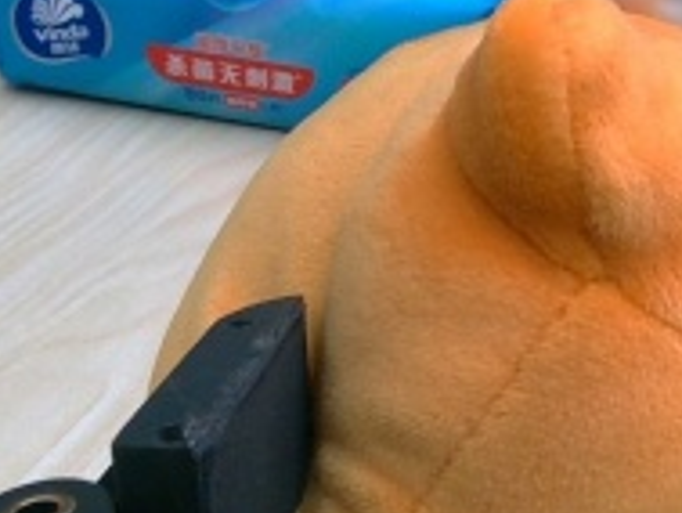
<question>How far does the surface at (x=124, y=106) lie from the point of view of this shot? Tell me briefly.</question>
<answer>I'd say 326 mm.</answer>
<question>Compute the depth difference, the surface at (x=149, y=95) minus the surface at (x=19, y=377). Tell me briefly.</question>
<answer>I'd say 100 mm.</answer>
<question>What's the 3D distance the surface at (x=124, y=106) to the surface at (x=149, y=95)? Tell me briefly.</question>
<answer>16 mm</answer>
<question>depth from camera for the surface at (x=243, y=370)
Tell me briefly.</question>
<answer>It's roughly 79 mm from the lens.</answer>
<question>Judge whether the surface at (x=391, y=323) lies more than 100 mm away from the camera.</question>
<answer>no</answer>
